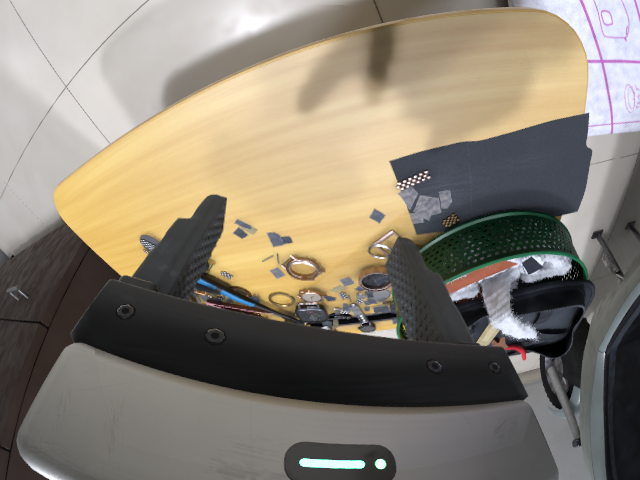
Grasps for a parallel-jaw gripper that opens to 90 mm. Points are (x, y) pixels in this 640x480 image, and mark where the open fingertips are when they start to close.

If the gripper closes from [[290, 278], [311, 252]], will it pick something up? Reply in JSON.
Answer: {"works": true}

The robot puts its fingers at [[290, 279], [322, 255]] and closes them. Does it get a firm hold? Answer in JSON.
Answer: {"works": true}

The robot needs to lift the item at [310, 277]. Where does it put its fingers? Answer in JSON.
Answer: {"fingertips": [[278, 278], [329, 252]]}

